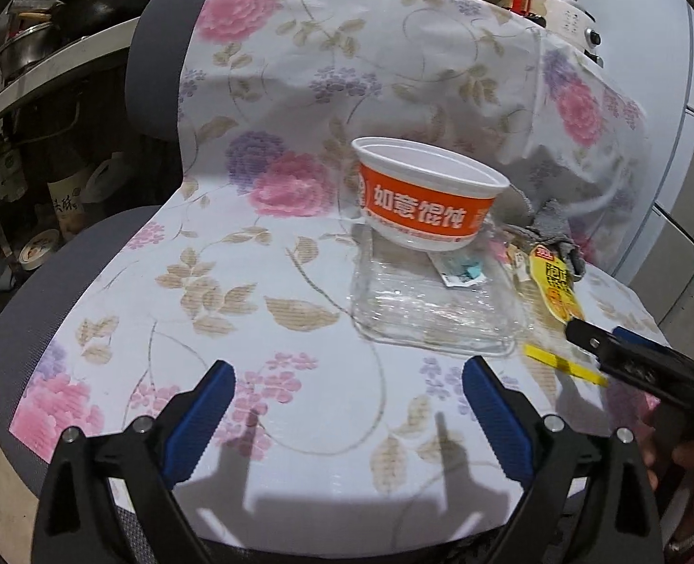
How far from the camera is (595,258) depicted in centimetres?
40.5

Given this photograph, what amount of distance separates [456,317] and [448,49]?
301 millimetres

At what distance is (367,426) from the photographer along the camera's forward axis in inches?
5.65

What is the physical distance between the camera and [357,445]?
0.135 m

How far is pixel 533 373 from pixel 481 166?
0.206m

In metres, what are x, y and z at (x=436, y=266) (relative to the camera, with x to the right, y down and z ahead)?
(0.080, -0.014, 0.255)

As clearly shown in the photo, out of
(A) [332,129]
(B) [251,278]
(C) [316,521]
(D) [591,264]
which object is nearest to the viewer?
(C) [316,521]

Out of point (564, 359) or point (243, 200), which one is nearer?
point (564, 359)

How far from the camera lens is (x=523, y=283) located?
0.283 m

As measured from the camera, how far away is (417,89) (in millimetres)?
272

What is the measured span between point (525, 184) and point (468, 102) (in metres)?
0.152

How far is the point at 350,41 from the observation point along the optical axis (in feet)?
0.799

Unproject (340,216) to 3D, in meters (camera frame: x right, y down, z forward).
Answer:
(-0.007, -0.078, 0.347)

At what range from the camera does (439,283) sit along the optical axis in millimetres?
246

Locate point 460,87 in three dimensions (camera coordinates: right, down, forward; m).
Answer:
(0.134, -0.229, 0.271)

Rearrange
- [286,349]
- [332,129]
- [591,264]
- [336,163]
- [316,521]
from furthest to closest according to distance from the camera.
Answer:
[591,264]
[336,163]
[332,129]
[286,349]
[316,521]

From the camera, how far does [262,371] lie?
0.544 feet

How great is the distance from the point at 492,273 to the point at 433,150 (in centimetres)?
14.7

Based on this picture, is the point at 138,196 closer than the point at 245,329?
No

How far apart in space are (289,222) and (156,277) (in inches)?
6.19

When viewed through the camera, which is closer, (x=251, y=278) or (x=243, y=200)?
(x=251, y=278)

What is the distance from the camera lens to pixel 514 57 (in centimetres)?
25.1

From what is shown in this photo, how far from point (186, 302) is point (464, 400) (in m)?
0.208
